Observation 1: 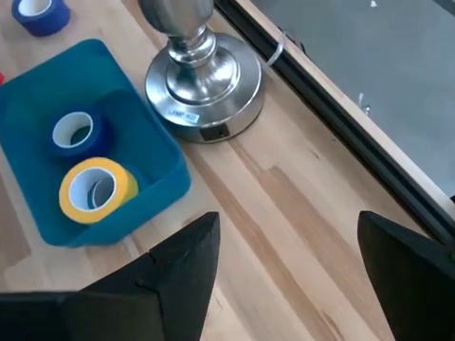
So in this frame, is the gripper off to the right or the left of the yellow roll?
right
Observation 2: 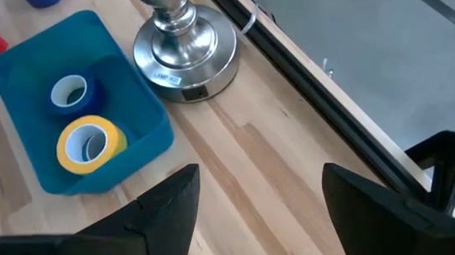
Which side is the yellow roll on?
left
